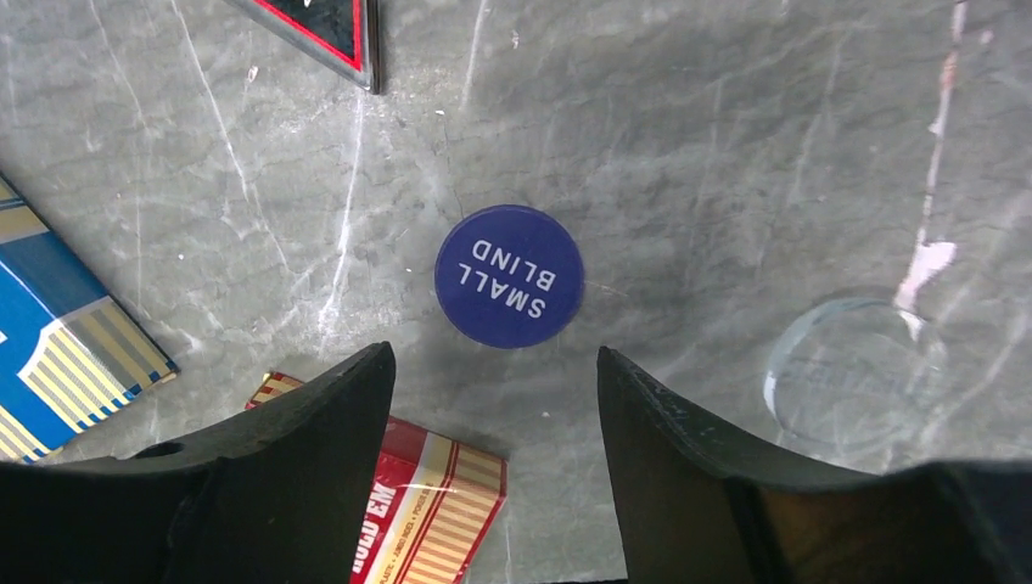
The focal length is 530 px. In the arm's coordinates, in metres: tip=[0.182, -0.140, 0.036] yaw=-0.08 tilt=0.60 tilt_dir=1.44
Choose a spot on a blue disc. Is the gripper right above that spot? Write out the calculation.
Blue disc: at (510, 267)
Going straight down, the gripper lands at: (493, 325)
Error right in the picture ~ 0.005 m
Error up in the picture ~ 0.020 m
Picture right, in the arm's axes = (cos(yaw), sin(yaw)) = (cos(-0.08), sin(-0.08)) = (0.997, -0.080)
Picture up, in the arm's axes = (-sin(yaw), cos(yaw)) = (0.080, 0.997)
Move = error right * picture right + error up * picture up = 0.005 * (0.997, -0.080) + 0.020 * (0.080, 0.997) = (0.007, 0.020) m
Target = tip + move = (0.182, -0.140) + (0.007, 0.020) = (0.189, -0.120) m
Length of the move = sqrt(0.007**2 + 0.020**2) = 0.021 m
Lined up (within 0.02 m)? 0.021 >= 0.02, so no
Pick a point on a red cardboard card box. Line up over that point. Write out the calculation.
Red cardboard card box: at (438, 483)
Going straight down, the gripper lands at: (493, 325)
Error right in the picture ~ -0.018 m
Error up in the picture ~ -0.051 m
Picture right, in the arm's axes = (cos(yaw), sin(yaw)) = (cos(-0.08), sin(-0.08)) = (0.997, -0.080)
Picture up, in the arm's axes = (-sin(yaw), cos(yaw)) = (0.080, 0.997)
Move = error right * picture right + error up * picture up = -0.018 * (0.997, -0.080) + (-0.051) * (0.080, 0.997) = (-0.022, -0.049) m
Target = tip + move = (0.182, -0.140) + (-0.022, -0.049) = (0.160, -0.189) m
Length of the move = sqrt((-0.022)**2 + (-0.049)**2) = 0.054 m
Lined up before moving (within 0.02 m)? 0.054 >= 0.02, so no
